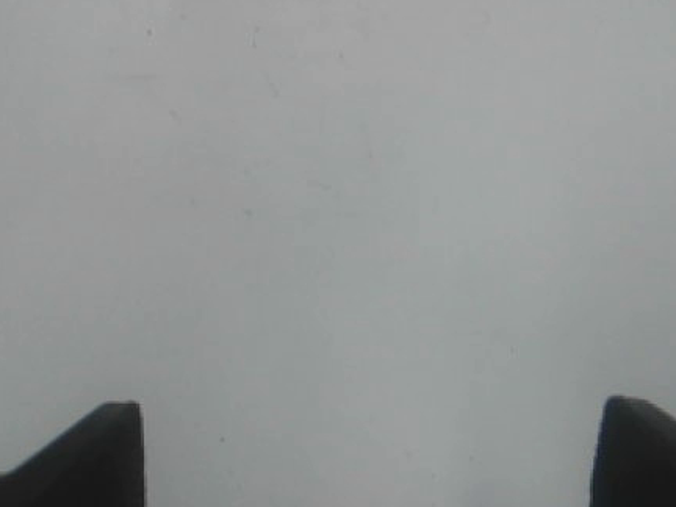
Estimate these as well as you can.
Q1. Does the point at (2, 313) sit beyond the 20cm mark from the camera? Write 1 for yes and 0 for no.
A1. 1

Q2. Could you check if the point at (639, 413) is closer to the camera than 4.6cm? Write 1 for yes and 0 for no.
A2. 0

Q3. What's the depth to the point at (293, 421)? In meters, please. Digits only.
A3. 0.366

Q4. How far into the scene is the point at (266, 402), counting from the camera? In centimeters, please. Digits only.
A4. 37.1

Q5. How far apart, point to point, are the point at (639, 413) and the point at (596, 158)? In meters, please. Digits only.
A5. 0.350

